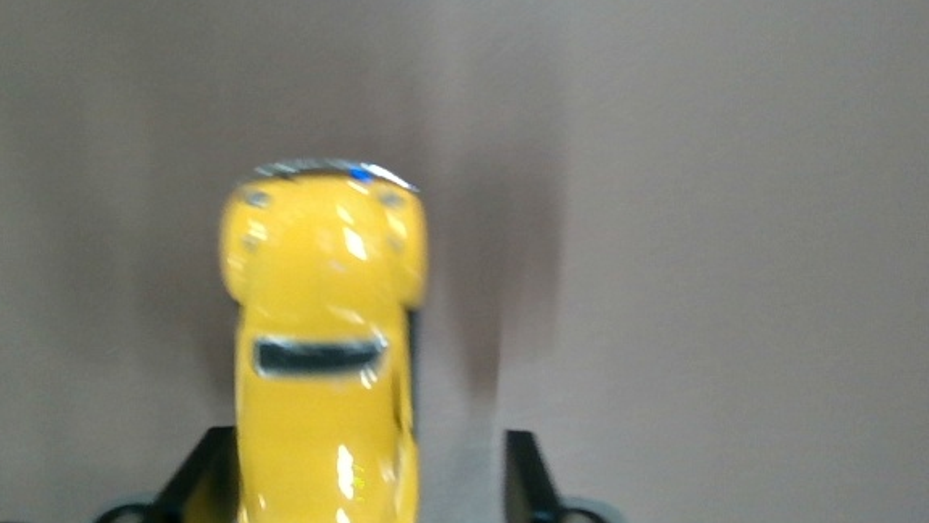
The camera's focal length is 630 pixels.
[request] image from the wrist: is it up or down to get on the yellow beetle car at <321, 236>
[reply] Up.
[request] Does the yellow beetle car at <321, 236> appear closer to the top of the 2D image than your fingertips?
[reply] Yes.
